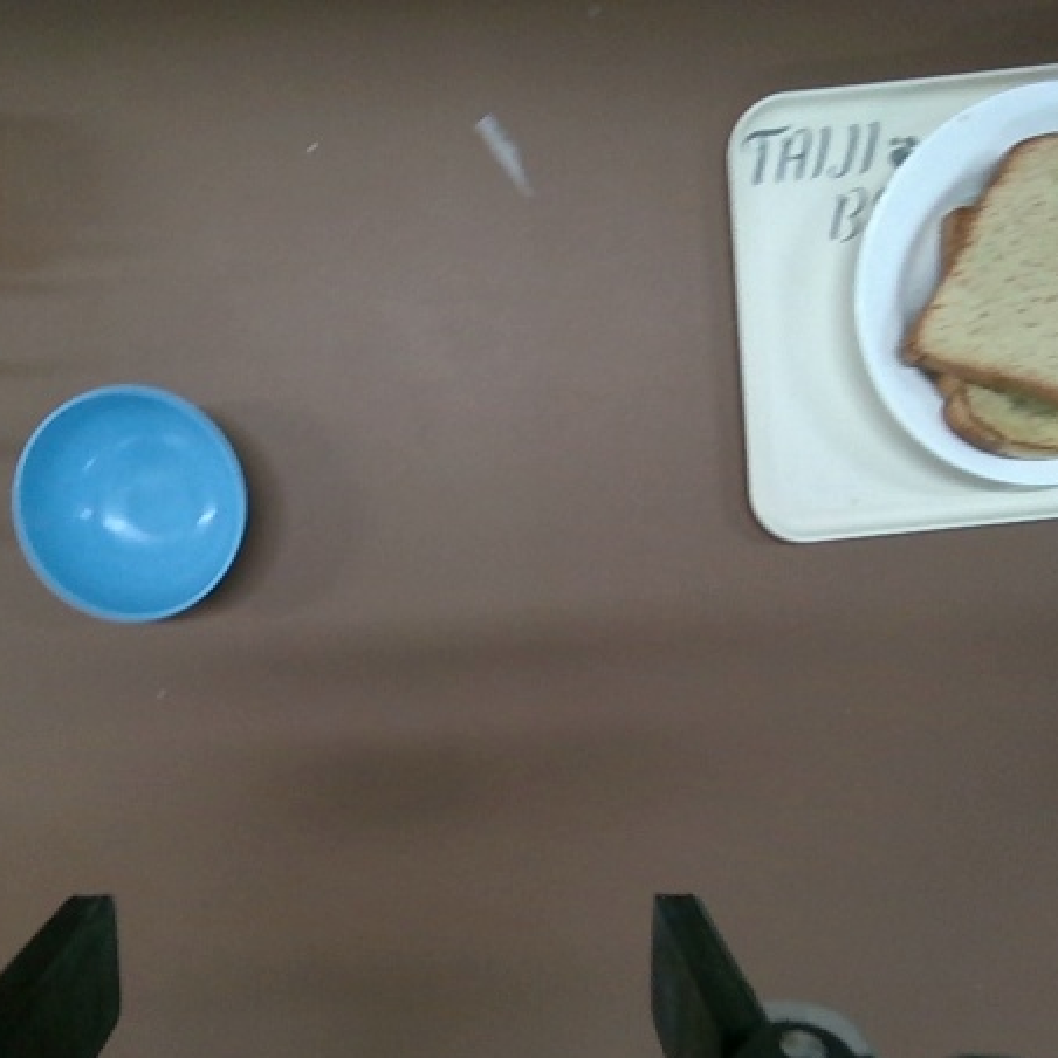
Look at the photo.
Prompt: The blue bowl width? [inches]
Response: About 5.4 inches.

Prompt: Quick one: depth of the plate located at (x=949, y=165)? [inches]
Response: About 20.8 inches.

